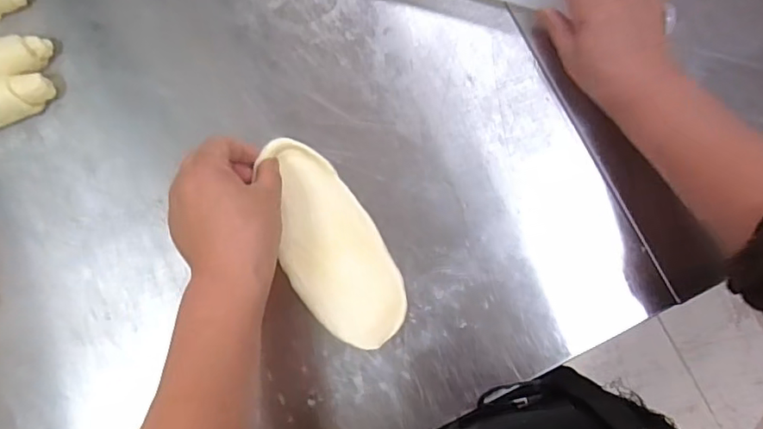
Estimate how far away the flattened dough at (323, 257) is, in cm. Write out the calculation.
Edges: (272, 140), (384, 345)
Real span ≈ 17.7 cm
Span in pixels = sqrt((384 - 272)^2 + (345 - 140)^2) = 234 px
Focal length ≈ 550 px
Depth = focal length * real span / span in pixels = 550 * 17.7 / 234 = 41.6 cm
